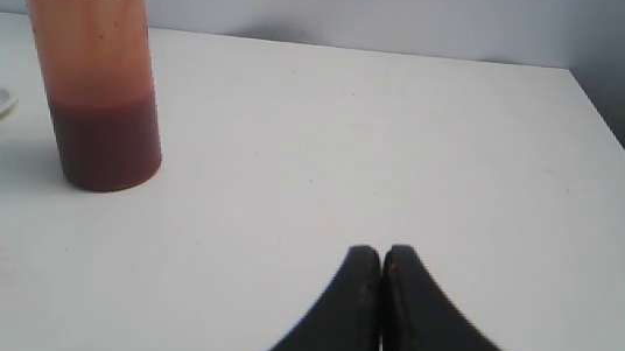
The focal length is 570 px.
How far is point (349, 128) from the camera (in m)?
0.545
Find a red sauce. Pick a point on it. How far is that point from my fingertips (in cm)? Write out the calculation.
Where the fingertips would meet: at (380, 317), depth: about 12.0 cm
Red sauce: at (110, 145), depth: about 41.4 cm
Forward = object depth - fingertip depth = 41.4 - 12.0 = 29.4 cm
Right of the fingertips: about -19.0 cm
Down from the fingertips: about -4.2 cm
Straight-line distance = sqrt(forward^2 + right^2 + down^2) = sqrt(29.4^2 + (-19.0)^2 + (-4.2)^2) = 35.3 cm
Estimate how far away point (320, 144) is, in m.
0.517
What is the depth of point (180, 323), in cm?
33.2
